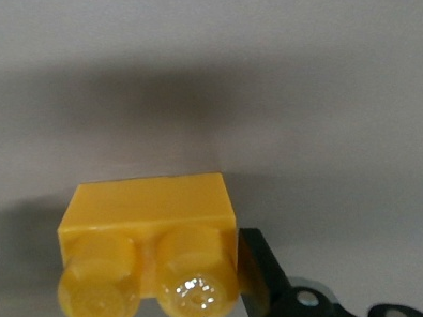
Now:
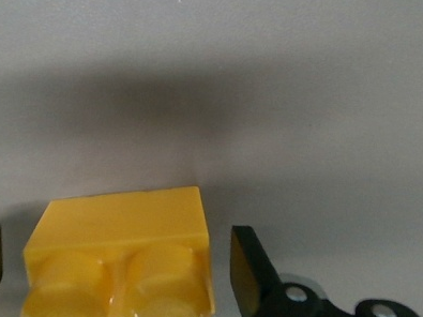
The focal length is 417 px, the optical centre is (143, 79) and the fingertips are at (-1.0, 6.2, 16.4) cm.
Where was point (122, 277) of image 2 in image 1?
[153, 255]
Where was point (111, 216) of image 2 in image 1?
[140, 199]
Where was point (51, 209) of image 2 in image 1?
[81, 191]
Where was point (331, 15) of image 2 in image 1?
[354, 9]
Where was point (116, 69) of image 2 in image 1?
[145, 58]
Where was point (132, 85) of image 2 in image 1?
[162, 74]
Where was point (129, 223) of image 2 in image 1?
[157, 205]
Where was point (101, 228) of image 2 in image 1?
[130, 210]
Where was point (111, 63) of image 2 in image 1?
[141, 53]
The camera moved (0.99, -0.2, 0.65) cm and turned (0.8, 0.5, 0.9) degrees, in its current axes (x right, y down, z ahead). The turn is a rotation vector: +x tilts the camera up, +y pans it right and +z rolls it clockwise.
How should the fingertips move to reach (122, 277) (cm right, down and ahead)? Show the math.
Match in image 1: (153, 255)
Lens distortion: small
Corrected for the turn = (153, 255) rotated by (-0.8, -0.5, -0.9) degrees = (152, 262)
Shift in x = 152 - 122 = 30 px
Pixels from centre = 152 - 143 = 9 px
Depth = (focal length * move right - pixels from centre * move ahead) / shift = (417 * 0.99 - 9 * 0.65) / 30 = (412.83 - 5.85) / 30 = 406.98 / 30 = 13.6 cm
Right of the camera = (x - centre x) * depth / focal length = (122 - 143) * 13.6 / 417 = -0.7 cm
Down from the camera = (y - centre y) * depth / focal length = (277 - 79) * 13.6 / 417 = 6.5 cm
From the fingertips = (right, down, depth) - fingertips = (-0.7, 6.5, 13.6) - (-1.0, 6.2, 16.4) = (0.3, 0.3, -2.8) cm
Between the fingers? maybe
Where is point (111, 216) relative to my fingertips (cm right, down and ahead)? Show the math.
Match in image 1: (140, 199)
Lens distortion: small
Corrected for the turn = (140, 199) rotated by (-0.8, -0.5, -0.9) degrees = (138, 205)
Shift in x = 138 - 111 = 27 px
Pixels from centre = 138 - 143 = -5 px
Depth = (focal length * move right - pixels from centre * move ahead) / shift = (417 * 0.99 - (-5) * 0.65) / 27 = (412.83 - (-3.25)) / 27 = 416.08 / 27 = 15.4 cm
Right of the camera = (x - centre x) * depth / focal length = (111 - 143) * 15.4 / 417 = -1.2 cm
Down from the camera = (y - centre y) * depth / focal length = (216 - 79) * 15.4 / 417 = 5.1 cm
From the fingertips = (right, down, depth) - fingertips = (-1.2, 5.1, 15.4) - (-1.0, 6.2, 16.4) = (-0.2, -1.1, -1.0) cm
Between the fingers? maybe
